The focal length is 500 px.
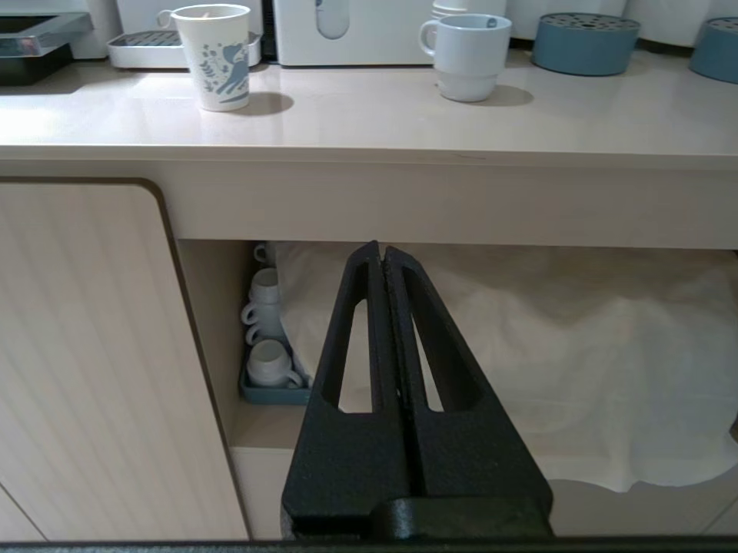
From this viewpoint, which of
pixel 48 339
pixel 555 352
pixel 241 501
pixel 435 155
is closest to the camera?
pixel 435 155

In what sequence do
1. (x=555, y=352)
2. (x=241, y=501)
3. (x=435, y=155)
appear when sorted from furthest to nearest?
(x=241, y=501)
(x=555, y=352)
(x=435, y=155)

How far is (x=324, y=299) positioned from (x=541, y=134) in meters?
0.400

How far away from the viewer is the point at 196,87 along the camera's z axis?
506 millimetres

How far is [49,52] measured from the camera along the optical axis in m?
0.599

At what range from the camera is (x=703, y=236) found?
526 mm

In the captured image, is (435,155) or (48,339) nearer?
(435,155)

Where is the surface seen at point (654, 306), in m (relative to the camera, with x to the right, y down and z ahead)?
(0.411, 0.044, 0.741)

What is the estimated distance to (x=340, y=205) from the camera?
0.496 metres

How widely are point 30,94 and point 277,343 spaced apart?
48.0cm

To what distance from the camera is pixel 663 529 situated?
88.8 centimetres

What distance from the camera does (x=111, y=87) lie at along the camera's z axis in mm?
571

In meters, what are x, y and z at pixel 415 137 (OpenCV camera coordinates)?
(0.043, -0.132, 0.477)

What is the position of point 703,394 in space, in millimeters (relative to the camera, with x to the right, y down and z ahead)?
(510, 181, 788)

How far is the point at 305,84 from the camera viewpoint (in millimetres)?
593

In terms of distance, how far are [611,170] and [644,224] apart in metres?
0.081

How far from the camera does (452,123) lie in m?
0.507

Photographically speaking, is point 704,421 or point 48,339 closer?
point 48,339

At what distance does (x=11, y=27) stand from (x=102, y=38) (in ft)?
0.346

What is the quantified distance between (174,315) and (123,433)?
0.279 metres

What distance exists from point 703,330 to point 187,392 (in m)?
0.753

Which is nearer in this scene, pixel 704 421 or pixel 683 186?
pixel 683 186

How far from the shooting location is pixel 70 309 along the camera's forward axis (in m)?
0.562
